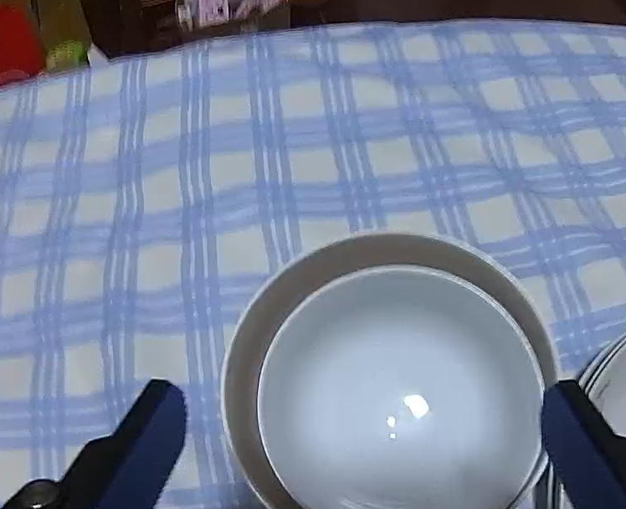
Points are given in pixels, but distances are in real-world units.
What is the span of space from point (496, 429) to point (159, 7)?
1148 mm

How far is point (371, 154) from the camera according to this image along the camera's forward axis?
0.322 m

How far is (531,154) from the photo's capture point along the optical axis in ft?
1.060

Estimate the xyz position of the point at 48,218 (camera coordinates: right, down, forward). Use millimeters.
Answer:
(-178, -24, 315)

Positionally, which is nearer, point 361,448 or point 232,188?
point 361,448

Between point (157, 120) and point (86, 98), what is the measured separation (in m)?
0.076

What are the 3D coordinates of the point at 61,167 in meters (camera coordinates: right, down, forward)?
(-0.183, -0.062, 0.338)

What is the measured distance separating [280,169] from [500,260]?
0.468ft

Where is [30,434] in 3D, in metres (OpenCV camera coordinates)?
(-0.154, 0.096, 0.237)

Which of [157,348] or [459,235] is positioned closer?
[157,348]

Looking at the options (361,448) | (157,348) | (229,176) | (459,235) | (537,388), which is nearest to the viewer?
(537,388)

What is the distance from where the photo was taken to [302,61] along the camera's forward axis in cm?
36.5

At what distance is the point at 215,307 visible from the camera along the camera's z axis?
10.71 inches

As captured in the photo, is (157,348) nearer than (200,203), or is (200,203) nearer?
(157,348)

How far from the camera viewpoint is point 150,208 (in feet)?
1.029

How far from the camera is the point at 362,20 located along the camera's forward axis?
115.6 centimetres

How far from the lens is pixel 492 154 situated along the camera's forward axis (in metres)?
0.325

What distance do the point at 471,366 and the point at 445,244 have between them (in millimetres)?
54

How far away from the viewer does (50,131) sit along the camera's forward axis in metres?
0.354

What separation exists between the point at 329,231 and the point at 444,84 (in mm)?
163

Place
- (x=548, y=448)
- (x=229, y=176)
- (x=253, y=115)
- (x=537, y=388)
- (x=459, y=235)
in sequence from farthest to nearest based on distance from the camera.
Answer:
(x=253, y=115)
(x=229, y=176)
(x=459, y=235)
(x=537, y=388)
(x=548, y=448)

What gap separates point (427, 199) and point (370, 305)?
0.112 metres

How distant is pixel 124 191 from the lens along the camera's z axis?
1.065 feet
